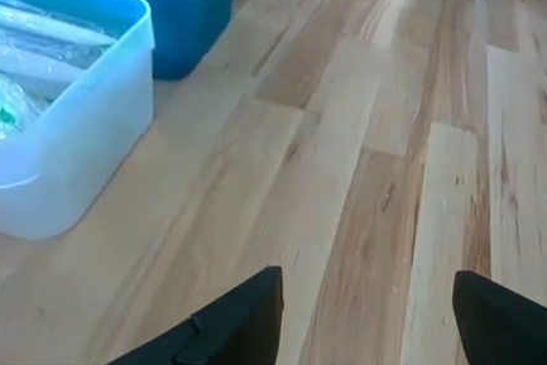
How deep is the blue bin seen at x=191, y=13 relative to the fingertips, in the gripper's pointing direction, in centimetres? Approx. 18.4 centimetres
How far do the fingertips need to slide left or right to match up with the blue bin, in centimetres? 9.8 centimetres to the left
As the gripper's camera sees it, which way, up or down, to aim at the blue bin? Up
